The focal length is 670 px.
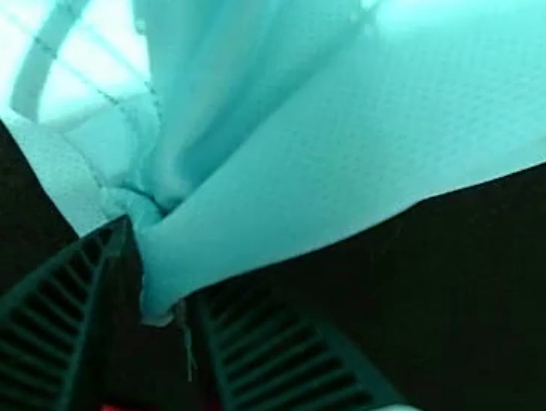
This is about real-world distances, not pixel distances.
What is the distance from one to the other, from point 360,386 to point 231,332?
21mm

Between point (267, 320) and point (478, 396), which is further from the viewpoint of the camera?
point (478, 396)

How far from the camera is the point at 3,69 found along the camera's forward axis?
0.132m

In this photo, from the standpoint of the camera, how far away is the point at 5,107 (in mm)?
136

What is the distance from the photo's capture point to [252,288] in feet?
0.361

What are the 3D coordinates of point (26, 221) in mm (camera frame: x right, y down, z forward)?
(-61, 4, 163)

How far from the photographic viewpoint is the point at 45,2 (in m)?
0.127

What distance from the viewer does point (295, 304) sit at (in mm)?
106

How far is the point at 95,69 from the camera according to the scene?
13.4 cm

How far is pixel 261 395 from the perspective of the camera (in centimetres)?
9.0

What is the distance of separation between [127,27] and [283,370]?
0.074m

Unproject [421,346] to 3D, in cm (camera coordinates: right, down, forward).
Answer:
(4.6, 4.4, 22.2)

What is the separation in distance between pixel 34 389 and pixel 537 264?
159mm

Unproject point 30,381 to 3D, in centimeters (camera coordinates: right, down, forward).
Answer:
(-3.2, 2.3, 8.9)

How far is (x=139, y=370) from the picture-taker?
0.711 ft

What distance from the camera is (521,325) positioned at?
8.76 inches

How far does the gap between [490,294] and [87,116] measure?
0.439 feet
